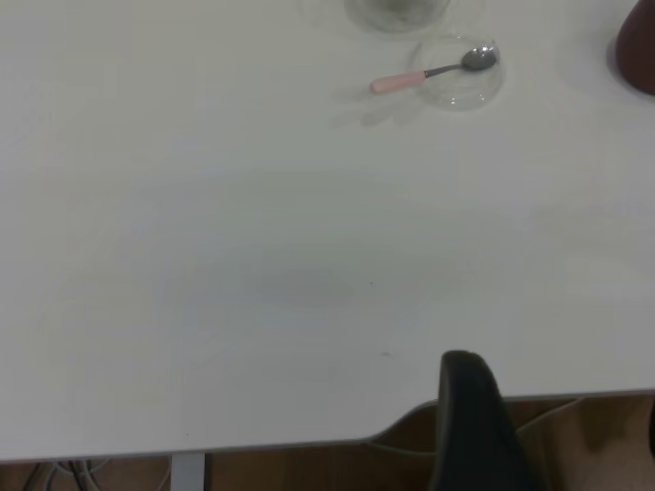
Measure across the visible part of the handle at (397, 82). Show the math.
True size ≈ 5.3 cm
Edge pixels: (370, 89), (425, 75)
Apparent size = √((425 - 370)² + (89 - 75)²) = 57 px
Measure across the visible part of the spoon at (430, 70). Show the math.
True size ≈ 12.3 cm
Edge pixels: (370, 85), (495, 55)
Apparent size = √((495 - 370)² + (85 - 55)²) = 129 px
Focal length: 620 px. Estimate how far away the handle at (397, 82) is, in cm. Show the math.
Distance from the camera = focal length × true size / apparent size = 620 × 5.3 / 57 = 57.6 cm
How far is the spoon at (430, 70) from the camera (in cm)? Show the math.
Distance from the camera = focal length × true size / apparent size = 620 × 12.3 / 129 = 59.1 cm
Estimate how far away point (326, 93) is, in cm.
58.1
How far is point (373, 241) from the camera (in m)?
0.516
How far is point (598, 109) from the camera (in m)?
0.577
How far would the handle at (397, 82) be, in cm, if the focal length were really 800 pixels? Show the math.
Distance from the camera = focal length × true size / apparent size = 800 × 5.3 / 57 = 74.4 cm
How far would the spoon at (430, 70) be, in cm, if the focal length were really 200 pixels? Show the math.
Distance from the camera = focal length × true size / apparent size = 200 × 12.3 / 129 = 19.1 cm
